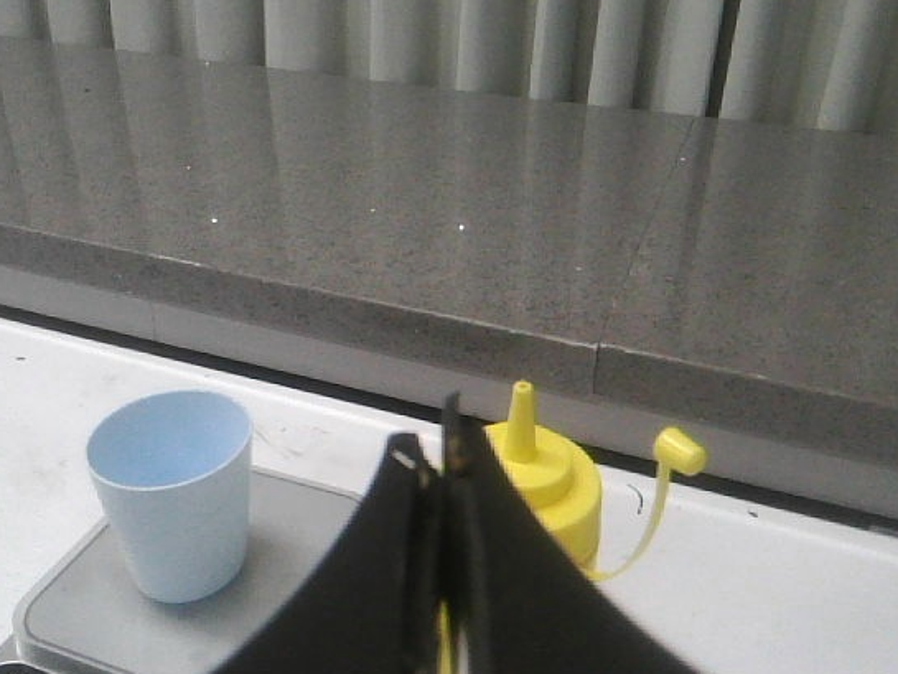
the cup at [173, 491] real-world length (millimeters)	102
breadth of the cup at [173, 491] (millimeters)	68
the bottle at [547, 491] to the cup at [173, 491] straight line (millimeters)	169
